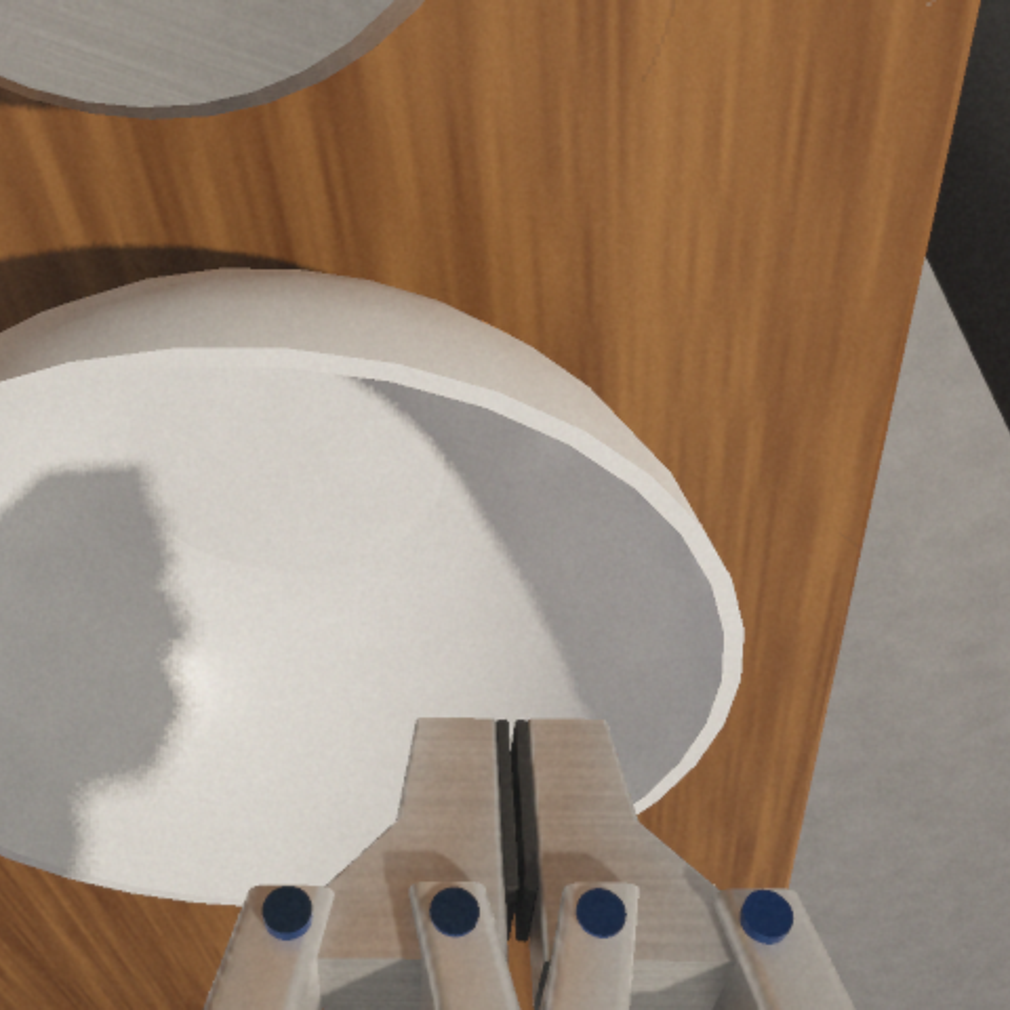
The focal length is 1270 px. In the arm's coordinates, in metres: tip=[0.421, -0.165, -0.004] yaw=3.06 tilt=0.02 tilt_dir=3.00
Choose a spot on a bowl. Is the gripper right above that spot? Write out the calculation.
Bowl: pixel (240, 579)
Where the gripper would land: (474, 339)
Gap right in the image ≈ -0.043 m
Gap up in the image ≈ -0.090 m
Image right, in the arm's axes = (cos(yaw), sin(yaw)) = (cos(3.06), sin(3.06)) = (-0.997, 0.082)
Image up, in the arm's axes = (-sin(yaw), cos(yaw)) = (-0.082, -0.997)
Move = gap right * image right + gap up * image up = -0.043 * (-0.997, 0.082) + (-0.090) * (-0.082, -0.997) = (0.050, 0.086) m
Goal = tip + move = (0.421, -0.165) + (0.050, 0.086) = (0.471, -0.079) m
Length of the move = sqrt(0.050^2 + 0.086^2) = 0.099 m
Lined up (within 0.02 m)? 0.099 >= 0.02, so no
